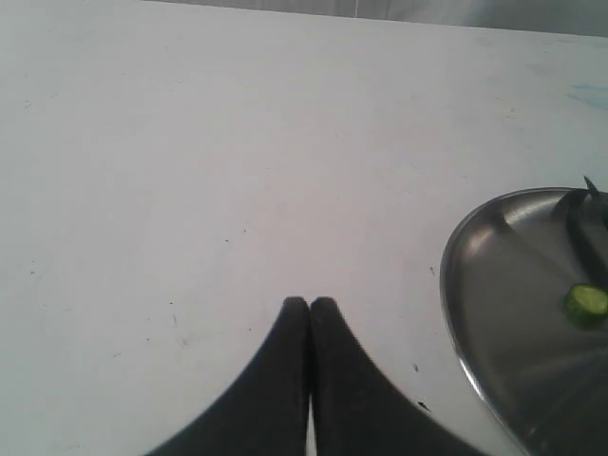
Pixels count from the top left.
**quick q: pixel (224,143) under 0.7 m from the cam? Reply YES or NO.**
YES

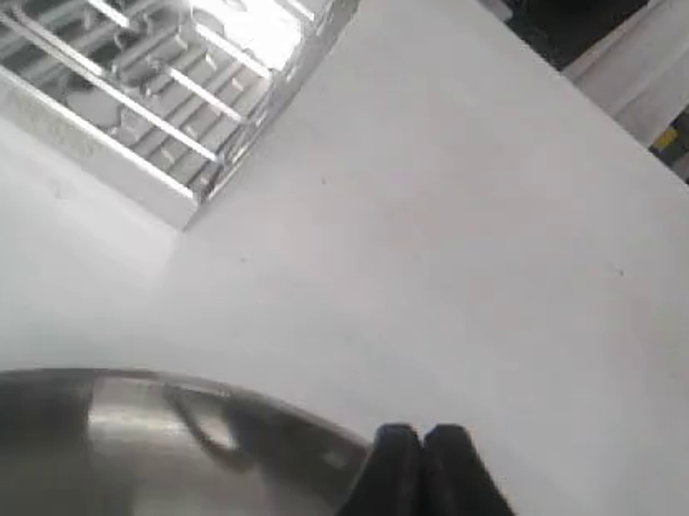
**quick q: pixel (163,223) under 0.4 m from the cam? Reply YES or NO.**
YES

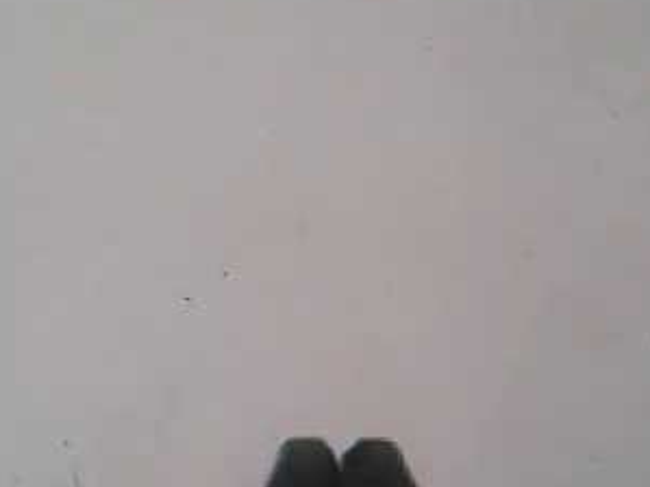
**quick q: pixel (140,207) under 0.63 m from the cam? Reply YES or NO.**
YES

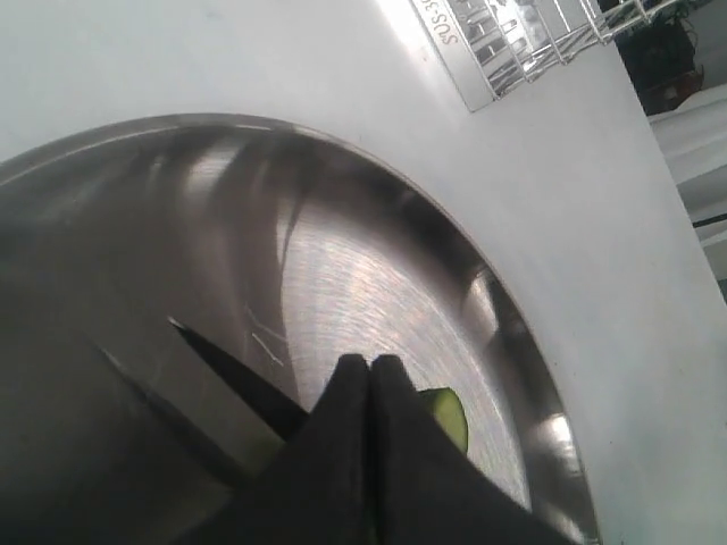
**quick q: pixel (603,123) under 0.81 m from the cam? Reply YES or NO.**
YES

